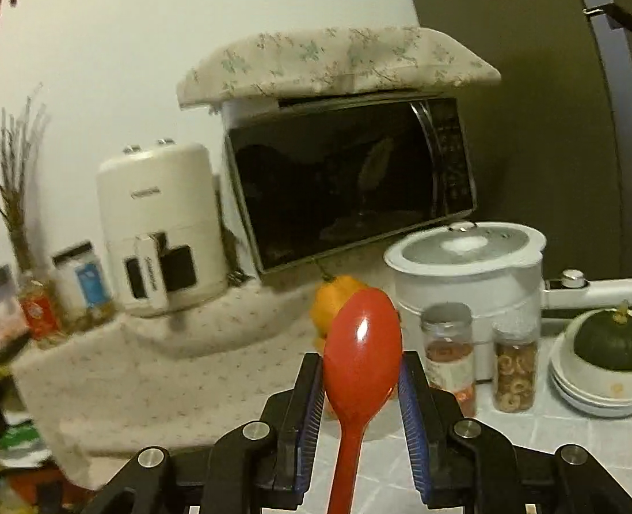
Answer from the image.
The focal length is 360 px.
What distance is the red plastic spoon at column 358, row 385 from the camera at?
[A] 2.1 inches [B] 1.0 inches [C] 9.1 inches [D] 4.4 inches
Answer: D
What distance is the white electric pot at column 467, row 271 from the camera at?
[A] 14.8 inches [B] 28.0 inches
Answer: A
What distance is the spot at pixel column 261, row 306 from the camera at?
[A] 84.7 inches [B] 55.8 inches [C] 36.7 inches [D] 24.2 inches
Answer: D
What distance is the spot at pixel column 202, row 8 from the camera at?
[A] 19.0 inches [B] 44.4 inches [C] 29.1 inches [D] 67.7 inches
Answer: C
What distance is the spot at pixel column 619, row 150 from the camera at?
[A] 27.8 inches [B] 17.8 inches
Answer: B
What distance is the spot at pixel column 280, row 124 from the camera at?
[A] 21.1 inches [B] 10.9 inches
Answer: A
